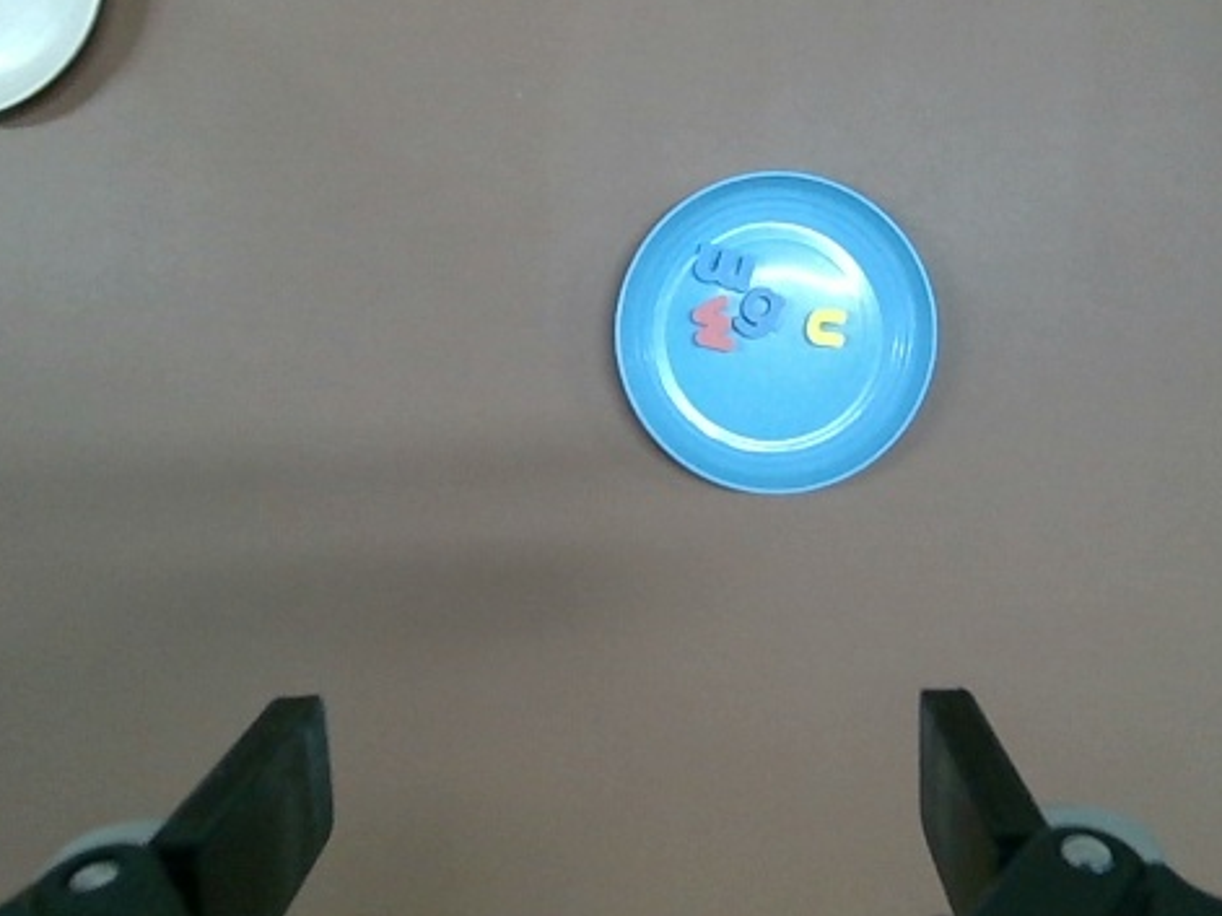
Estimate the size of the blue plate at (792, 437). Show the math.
Physical size: about 19.9 cm
Edges: (613, 333), (937, 333)
Size in the image = 937 - 613 = 324 px
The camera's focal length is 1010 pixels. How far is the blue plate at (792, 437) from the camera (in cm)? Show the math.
Distance = focal length * physical size / size in the image = 1010 * 19.9 / 324 = 62.0 cm
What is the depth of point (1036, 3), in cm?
63.3
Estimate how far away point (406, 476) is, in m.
0.638
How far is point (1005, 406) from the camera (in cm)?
64.1
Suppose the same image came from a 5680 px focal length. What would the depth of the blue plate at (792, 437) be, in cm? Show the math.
Distance = focal length * physical size / size in the image = 5680 * 19.9 / 324 = 348.9 cm
